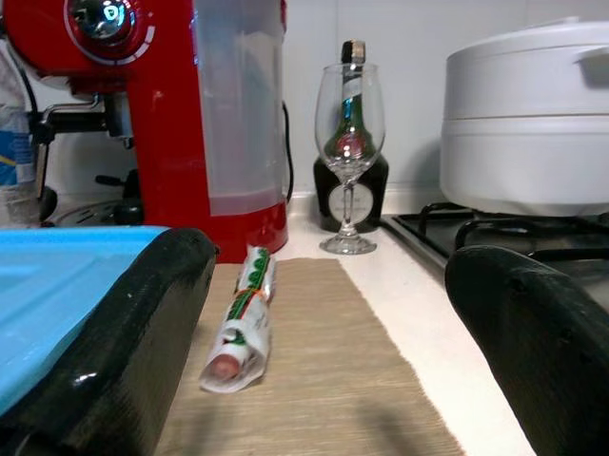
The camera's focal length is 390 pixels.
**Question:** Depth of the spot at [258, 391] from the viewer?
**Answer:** About 188 mm.

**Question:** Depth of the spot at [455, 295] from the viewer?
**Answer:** About 98 mm.

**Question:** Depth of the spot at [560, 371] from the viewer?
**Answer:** About 64 mm.

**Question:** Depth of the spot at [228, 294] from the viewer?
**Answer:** About 312 mm.

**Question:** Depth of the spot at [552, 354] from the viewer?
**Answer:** About 65 mm.

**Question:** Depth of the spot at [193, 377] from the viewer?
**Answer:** About 198 mm.

